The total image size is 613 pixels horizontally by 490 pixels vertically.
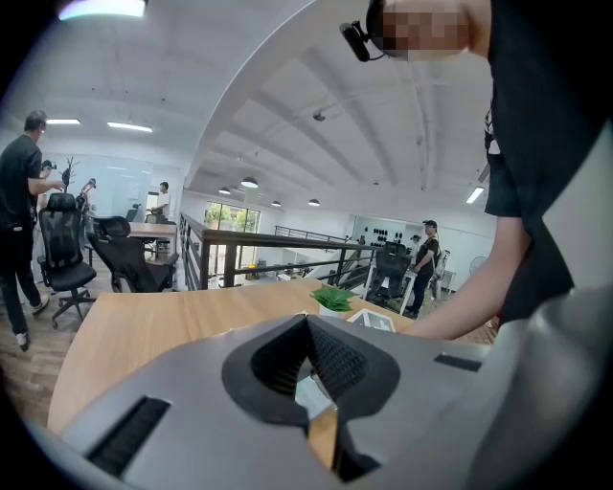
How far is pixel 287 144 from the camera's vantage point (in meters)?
4.140

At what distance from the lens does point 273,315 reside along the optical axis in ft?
1.775

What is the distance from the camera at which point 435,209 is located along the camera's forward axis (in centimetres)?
437.9

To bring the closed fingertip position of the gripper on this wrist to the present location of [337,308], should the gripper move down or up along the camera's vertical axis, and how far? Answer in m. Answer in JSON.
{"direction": "down", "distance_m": 0.176}

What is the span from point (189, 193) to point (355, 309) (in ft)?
26.000

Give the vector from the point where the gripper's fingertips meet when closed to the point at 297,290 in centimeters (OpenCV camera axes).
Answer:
(-6.3, 21.3, 71.5)

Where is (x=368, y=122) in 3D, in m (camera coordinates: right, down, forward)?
(1.398, -2.810, 2.554)

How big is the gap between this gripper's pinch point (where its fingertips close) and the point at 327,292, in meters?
0.454

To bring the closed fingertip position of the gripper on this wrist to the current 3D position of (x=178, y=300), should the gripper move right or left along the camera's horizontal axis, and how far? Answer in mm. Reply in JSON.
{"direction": "left", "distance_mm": 523}

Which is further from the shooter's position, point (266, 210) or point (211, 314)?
point (266, 210)

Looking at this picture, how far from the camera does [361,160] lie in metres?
4.459

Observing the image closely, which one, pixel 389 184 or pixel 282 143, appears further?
pixel 389 184

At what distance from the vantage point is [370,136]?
2932 mm

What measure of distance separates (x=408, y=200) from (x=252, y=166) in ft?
21.012

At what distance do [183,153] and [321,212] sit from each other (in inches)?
233.94

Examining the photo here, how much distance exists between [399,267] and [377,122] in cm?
315.7

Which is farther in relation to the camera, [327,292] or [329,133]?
[329,133]

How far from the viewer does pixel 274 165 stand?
5.567 m

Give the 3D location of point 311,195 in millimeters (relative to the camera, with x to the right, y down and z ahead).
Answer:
(251, -2490, 7037)

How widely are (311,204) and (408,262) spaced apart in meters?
5.114

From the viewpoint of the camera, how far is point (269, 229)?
24.490 feet

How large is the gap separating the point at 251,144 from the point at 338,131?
2.790 metres

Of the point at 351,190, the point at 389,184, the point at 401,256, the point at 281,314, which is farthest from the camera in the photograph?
the point at 351,190

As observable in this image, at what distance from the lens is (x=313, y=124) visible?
10.328ft

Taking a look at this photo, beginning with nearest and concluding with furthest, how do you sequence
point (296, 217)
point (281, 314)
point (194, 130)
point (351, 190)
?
point (281, 314) < point (194, 130) < point (351, 190) < point (296, 217)

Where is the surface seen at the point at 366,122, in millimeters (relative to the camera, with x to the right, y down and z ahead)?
(1358, -2817, 2570)

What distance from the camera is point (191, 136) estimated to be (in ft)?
10.106
